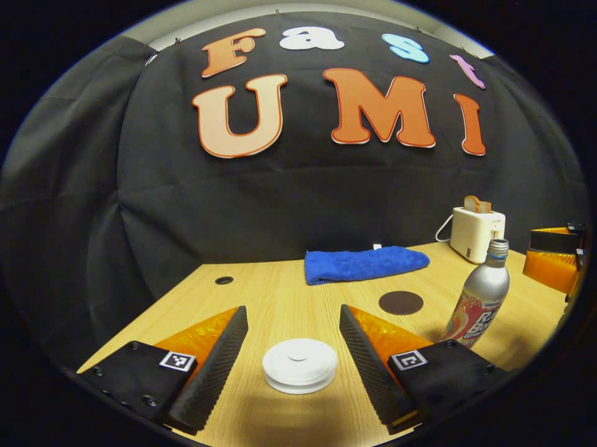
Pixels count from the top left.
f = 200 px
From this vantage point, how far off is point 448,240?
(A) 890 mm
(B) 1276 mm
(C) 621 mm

(C) 621 mm

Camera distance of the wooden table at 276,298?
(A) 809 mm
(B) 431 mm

(B) 431 mm

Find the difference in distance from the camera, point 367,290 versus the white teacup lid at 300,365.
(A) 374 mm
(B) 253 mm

(B) 253 mm

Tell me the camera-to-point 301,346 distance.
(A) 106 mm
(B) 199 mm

(B) 199 mm

